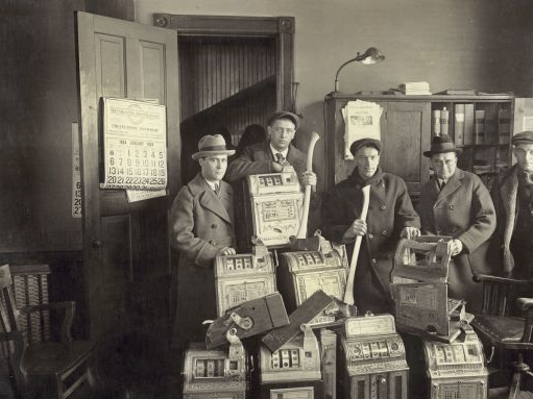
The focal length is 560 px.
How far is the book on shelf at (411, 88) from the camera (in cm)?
469.9
